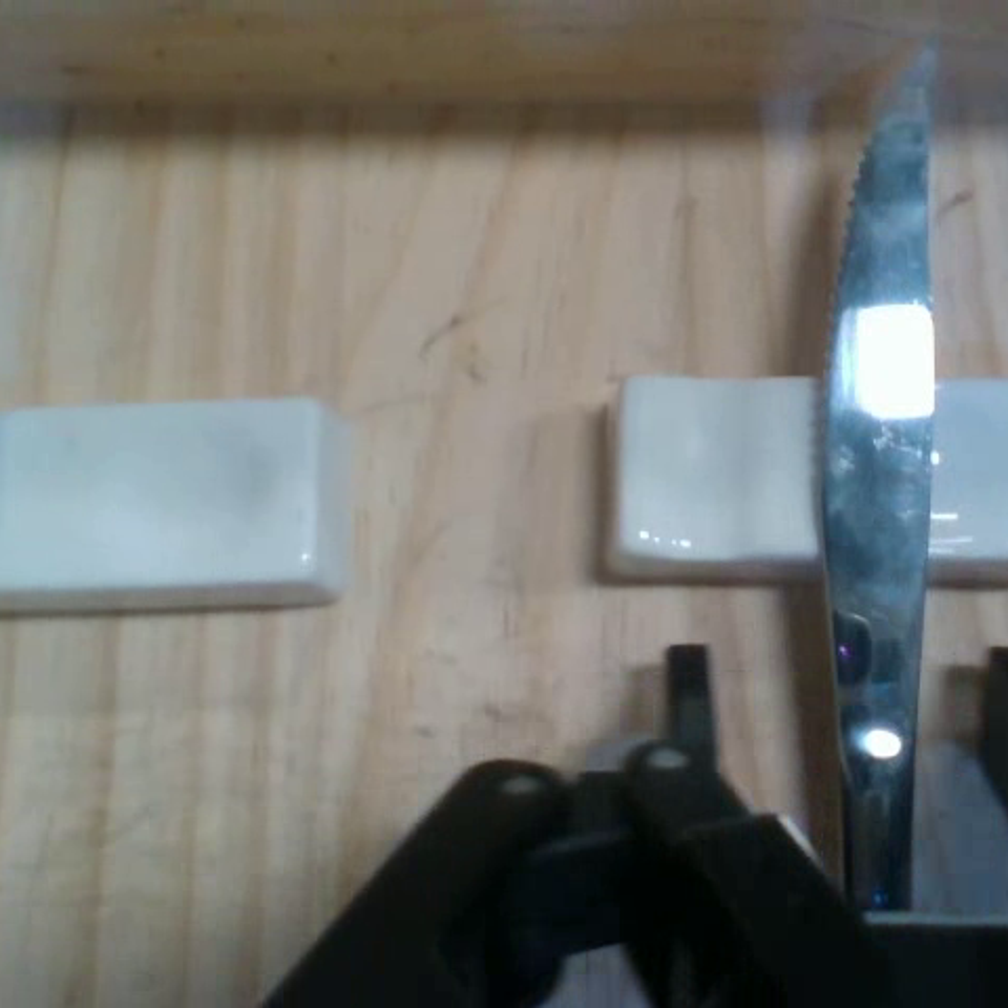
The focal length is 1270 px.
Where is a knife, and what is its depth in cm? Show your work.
Location: (878, 387)
Edges: (821, 477), (931, 480)
Apparent size = sqrt((931 - 821)^2 + (480 - 477)^2) = 110 px
Actual size: about 1.7 cm
Distance from the camera = focal length * actual size / apparent size = 1270 * 1.7 / 110 = 19.6 cm
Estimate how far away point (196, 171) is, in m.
0.233
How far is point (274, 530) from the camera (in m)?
0.201
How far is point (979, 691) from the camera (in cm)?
20.6
